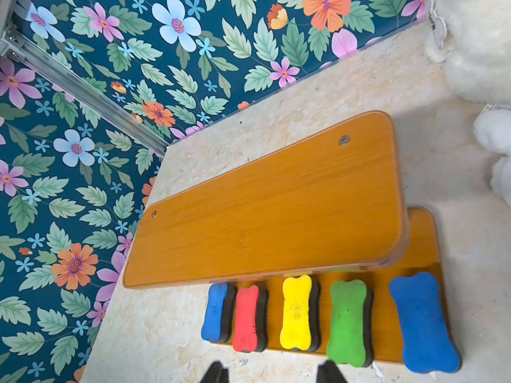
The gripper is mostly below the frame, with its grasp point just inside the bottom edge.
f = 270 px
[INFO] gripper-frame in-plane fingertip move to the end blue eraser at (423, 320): 12.5 cm to the right, 7.1 cm down.
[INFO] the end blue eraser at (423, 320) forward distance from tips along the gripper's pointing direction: 9.5 cm.
